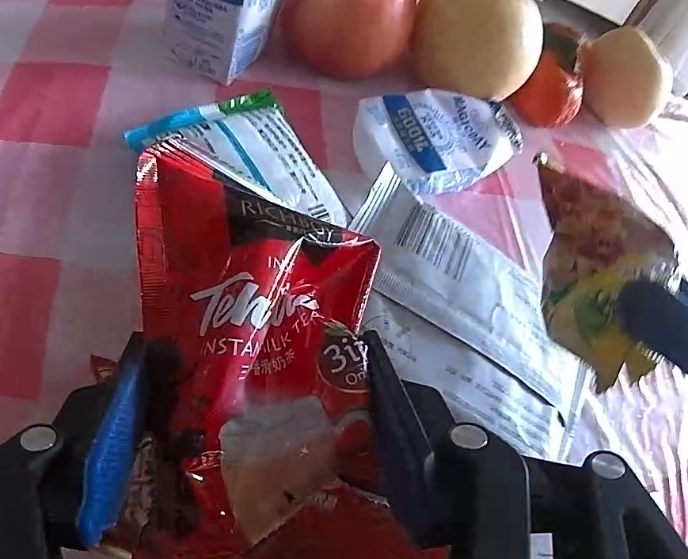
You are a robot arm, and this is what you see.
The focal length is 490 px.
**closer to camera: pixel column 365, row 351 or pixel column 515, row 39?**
Pixel column 365, row 351

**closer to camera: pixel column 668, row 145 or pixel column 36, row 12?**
Pixel column 36, row 12

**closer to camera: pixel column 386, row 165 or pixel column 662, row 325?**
Pixel column 662, row 325

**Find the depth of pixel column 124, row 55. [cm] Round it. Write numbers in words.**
Twenty-two centimetres

